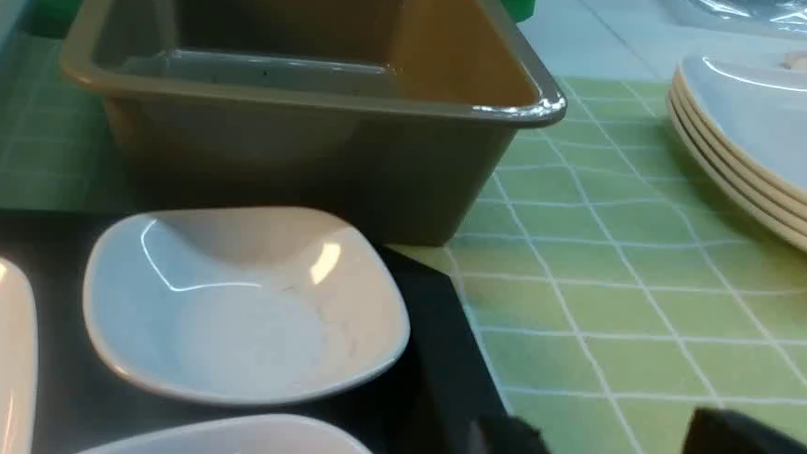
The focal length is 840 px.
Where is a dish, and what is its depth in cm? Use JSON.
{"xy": [245, 307], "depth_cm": 36.9}
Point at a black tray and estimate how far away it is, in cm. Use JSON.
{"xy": [407, 412], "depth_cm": 31.2}
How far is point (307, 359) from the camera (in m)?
0.344
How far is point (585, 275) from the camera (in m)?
0.427
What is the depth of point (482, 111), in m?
0.358
